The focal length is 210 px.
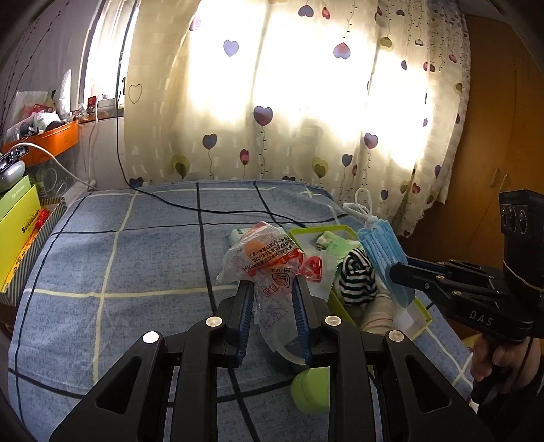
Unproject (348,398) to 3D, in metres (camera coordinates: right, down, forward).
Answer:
(0.021, 0.047, 0.040)

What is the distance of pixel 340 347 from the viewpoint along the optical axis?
0.206 ft

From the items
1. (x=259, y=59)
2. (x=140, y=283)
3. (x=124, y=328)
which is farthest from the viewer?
(x=259, y=59)

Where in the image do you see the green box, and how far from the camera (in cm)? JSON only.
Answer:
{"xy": [420, 320], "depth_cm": 27.0}

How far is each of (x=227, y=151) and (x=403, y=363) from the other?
60.5 centimetres

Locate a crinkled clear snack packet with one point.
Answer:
(265,258)

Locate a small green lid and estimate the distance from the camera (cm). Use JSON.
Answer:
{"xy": [311, 391], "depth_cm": 14.1}

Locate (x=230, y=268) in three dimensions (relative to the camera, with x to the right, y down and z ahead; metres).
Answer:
(-0.023, 0.023, 0.115)

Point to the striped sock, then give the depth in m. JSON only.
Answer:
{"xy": [357, 279], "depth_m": 0.258}

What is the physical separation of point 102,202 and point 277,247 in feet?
1.663

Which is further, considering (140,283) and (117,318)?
(140,283)

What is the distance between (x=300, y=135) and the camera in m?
0.601

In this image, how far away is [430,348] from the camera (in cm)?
23.0

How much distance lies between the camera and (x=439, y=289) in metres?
0.114

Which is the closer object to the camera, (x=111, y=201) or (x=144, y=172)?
(x=111, y=201)

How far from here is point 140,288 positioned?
252 mm

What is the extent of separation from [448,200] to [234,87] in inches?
40.95

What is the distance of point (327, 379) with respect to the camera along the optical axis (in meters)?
0.151

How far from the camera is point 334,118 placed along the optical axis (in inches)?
23.91

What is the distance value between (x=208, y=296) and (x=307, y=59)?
0.671 meters

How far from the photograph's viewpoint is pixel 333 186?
73.0 cm
